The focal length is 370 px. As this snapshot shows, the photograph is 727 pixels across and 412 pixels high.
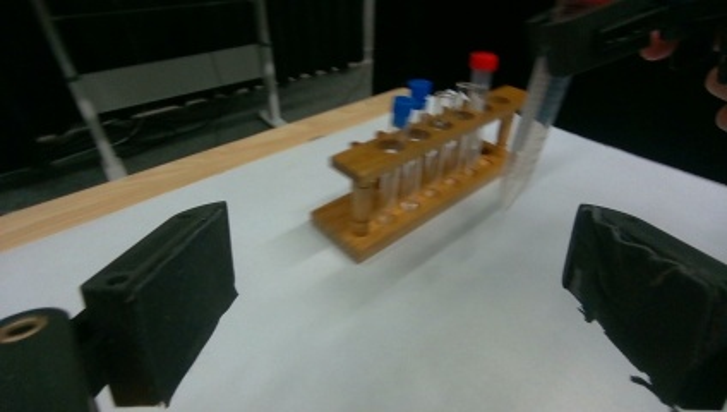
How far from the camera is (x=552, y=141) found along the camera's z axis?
480 mm

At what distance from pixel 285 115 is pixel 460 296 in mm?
1842

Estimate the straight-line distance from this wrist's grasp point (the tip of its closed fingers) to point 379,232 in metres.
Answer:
0.200

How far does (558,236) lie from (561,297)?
0.246ft

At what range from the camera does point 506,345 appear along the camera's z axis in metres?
0.246

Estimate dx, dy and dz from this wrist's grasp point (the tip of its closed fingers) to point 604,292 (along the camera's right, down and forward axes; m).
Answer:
(0.039, 0.011, -0.037)

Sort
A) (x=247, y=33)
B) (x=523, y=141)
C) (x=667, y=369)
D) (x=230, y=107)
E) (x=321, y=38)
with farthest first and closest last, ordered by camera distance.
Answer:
1. (x=321, y=38)
2. (x=230, y=107)
3. (x=247, y=33)
4. (x=523, y=141)
5. (x=667, y=369)

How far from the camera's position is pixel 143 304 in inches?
2.39

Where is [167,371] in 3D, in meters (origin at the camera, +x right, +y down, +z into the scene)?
(-0.035, 0.030, 0.067)

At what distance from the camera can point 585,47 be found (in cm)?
15.4

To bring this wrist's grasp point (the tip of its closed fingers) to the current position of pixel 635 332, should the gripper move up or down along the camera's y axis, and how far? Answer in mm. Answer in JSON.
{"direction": "down", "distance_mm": 17}

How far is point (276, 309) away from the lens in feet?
0.873

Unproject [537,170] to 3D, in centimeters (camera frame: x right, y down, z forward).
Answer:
(20.0, -4.0, 42.2)

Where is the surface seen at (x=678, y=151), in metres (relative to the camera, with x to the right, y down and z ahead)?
(0.636, -0.109, 0.742)

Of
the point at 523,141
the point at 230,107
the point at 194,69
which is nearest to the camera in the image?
the point at 523,141

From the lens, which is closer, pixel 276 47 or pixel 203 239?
pixel 203 239

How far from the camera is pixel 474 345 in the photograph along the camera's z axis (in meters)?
0.246

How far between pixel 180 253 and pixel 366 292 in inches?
8.63

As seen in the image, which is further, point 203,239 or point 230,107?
point 230,107

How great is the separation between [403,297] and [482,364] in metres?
0.070

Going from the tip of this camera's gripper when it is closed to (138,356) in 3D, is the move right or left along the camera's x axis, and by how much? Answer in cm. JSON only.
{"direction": "left", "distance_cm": 4.8}

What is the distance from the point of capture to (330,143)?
46.8cm

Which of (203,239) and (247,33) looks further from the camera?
(247,33)

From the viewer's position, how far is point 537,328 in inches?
10.13

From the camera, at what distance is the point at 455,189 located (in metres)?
0.364

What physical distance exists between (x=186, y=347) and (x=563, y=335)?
25.6cm
